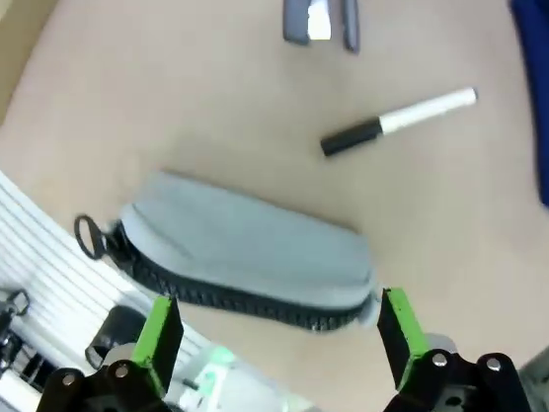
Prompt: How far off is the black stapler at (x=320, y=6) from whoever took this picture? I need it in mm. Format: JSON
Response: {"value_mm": 226}

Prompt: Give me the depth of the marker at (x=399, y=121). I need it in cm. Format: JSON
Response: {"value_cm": 27}

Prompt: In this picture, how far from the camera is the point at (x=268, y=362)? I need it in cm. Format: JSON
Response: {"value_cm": 39}

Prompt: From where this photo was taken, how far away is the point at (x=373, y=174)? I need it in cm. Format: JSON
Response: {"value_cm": 29}

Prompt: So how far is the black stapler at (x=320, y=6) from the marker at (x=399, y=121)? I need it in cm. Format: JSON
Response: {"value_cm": 11}

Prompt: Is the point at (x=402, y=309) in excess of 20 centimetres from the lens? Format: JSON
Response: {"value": false}

